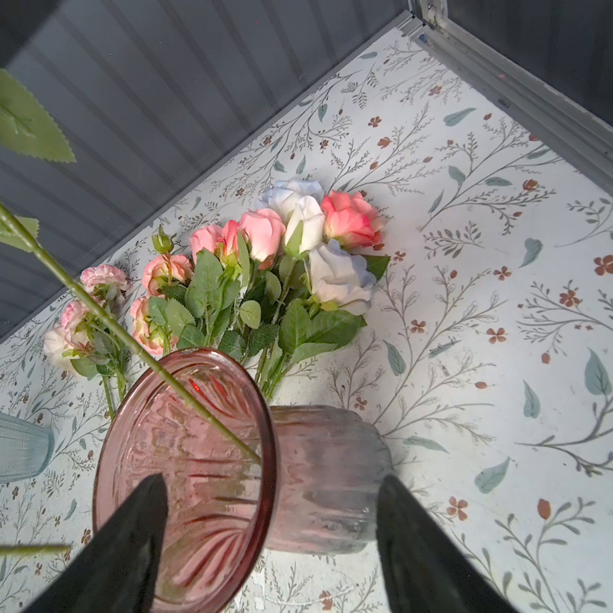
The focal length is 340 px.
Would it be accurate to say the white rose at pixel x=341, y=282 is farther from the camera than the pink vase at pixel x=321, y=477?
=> yes
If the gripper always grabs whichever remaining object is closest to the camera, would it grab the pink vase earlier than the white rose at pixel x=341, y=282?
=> yes
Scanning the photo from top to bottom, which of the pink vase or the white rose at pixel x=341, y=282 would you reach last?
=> the pink vase
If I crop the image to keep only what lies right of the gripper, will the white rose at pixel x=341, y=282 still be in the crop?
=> yes
